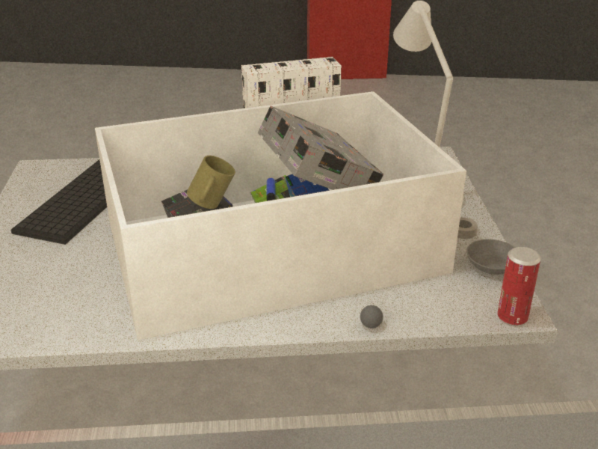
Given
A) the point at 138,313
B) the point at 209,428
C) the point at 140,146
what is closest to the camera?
the point at 209,428

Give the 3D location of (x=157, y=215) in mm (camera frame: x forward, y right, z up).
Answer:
(1571, -305, 19)

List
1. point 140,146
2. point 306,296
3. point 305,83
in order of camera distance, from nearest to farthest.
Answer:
point 306,296
point 140,146
point 305,83

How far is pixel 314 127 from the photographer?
1428 millimetres

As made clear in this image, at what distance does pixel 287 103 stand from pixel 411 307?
0.521m

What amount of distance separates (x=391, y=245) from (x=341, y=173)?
0.159m

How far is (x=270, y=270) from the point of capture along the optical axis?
1.250 m

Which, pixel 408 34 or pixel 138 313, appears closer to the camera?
pixel 138 313

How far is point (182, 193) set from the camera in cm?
150.8

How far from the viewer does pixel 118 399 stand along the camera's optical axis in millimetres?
2309

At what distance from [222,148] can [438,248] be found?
50.4cm

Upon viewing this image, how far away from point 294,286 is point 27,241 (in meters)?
0.590

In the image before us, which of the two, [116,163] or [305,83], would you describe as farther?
[305,83]

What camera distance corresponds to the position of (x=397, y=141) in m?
1.510

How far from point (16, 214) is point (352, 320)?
2.607ft

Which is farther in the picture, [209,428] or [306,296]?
[306,296]

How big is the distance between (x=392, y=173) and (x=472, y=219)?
192 mm

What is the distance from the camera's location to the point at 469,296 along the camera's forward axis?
52.52 inches

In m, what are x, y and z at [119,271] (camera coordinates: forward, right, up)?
(1.402, -0.344, -0.090)

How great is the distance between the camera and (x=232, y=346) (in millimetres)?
1220

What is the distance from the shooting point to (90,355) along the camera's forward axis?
1.207 meters

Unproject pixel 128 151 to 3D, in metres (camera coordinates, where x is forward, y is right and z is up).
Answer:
(1.476, -0.346, 0.147)

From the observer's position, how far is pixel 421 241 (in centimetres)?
133.1
